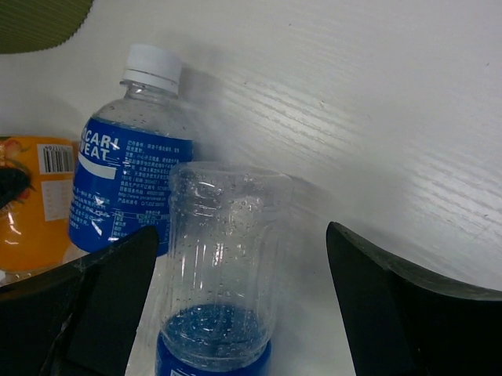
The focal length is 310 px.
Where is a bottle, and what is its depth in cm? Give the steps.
Position in the image: (138, 136)
Edges: (73, 197), (168, 215)
Span in pixels = √((168 − 73)² + (215 − 197)²) = 97 px
Actual span ≈ 5.0 cm
Distance = focal length × actual span ÷ span in pixels = 310 × 5.0 ÷ 97 = 16.0 cm
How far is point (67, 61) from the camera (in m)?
0.239
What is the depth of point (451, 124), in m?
0.154
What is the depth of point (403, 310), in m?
0.072
